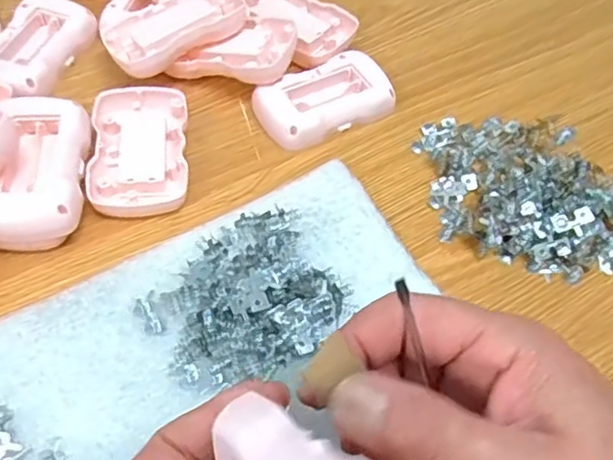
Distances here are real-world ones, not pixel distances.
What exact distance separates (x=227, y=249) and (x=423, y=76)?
206 mm

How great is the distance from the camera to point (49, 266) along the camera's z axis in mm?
332

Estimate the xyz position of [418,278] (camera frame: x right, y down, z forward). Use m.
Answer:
(0.059, 0.026, 0.335)

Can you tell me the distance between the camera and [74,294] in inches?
12.37

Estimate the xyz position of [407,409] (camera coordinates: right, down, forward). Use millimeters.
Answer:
(30, 53, 187)

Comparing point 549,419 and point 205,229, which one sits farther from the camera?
point 205,229

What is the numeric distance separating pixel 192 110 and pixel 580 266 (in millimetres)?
252

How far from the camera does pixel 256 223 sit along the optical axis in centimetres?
33.8

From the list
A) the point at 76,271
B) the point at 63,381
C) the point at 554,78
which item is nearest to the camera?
the point at 63,381

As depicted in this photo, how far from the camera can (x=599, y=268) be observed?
1.175 ft

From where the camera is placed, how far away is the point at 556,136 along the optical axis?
1.347 ft

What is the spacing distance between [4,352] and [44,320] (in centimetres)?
2.2

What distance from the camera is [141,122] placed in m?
0.382

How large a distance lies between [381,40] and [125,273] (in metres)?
0.258

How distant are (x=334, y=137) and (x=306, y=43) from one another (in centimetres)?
7.9

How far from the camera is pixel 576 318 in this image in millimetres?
337

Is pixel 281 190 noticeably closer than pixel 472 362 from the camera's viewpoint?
No

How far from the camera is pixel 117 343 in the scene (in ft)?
0.990

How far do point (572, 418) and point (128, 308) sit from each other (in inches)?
8.23

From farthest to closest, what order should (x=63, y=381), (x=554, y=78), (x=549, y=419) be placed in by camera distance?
(x=554, y=78) > (x=63, y=381) > (x=549, y=419)

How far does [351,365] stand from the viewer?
0.209m

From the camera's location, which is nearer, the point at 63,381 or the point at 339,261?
the point at 63,381

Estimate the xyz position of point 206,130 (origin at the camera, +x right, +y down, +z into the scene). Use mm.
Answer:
(-62, -62, 394)
